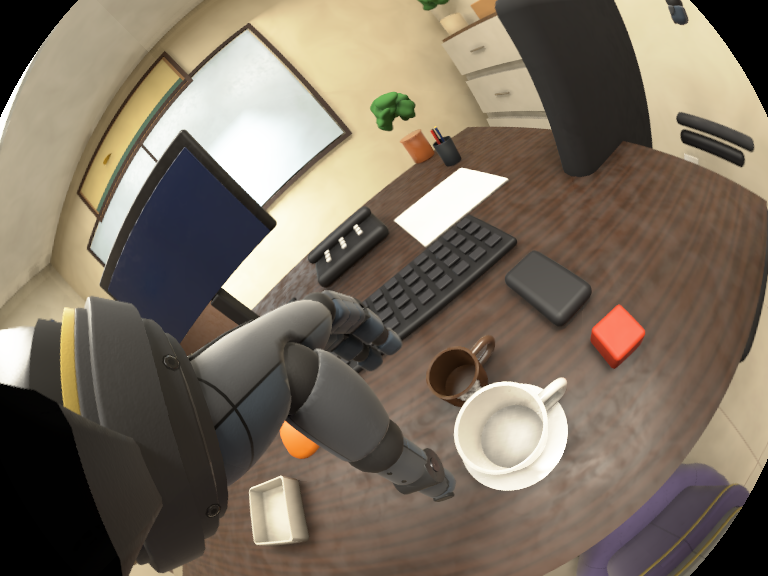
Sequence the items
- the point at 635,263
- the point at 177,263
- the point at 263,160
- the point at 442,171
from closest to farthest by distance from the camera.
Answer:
1. the point at 635,263
2. the point at 177,263
3. the point at 442,171
4. the point at 263,160

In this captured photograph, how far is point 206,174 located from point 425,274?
0.57 meters

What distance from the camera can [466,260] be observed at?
444mm

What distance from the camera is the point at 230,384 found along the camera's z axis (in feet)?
0.15

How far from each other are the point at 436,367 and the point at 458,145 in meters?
0.90

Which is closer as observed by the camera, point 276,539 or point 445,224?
point 276,539

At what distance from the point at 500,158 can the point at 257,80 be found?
1.79m

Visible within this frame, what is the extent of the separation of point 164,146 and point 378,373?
2231 millimetres

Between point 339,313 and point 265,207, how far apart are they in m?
1.98

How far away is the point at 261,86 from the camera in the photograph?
1272 millimetres

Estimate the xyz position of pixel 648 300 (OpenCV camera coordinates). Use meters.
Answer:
(0.351, 0.017, 0.204)

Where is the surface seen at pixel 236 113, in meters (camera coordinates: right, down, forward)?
(-1.076, -1.273, 1.318)

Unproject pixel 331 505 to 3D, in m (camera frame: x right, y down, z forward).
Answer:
(-0.084, 0.349, 0.295)

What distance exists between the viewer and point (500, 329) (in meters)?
0.34

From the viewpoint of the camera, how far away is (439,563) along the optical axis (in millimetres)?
166

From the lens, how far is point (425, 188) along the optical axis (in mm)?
778

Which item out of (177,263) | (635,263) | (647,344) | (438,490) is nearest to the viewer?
(438,490)

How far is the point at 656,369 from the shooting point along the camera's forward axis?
15.8 centimetres

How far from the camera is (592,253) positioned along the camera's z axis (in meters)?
0.30

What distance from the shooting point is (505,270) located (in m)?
0.40

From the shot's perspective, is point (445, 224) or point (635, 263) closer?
point (635, 263)

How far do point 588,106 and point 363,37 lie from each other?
6.348 ft

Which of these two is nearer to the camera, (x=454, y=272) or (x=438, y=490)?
(x=438, y=490)
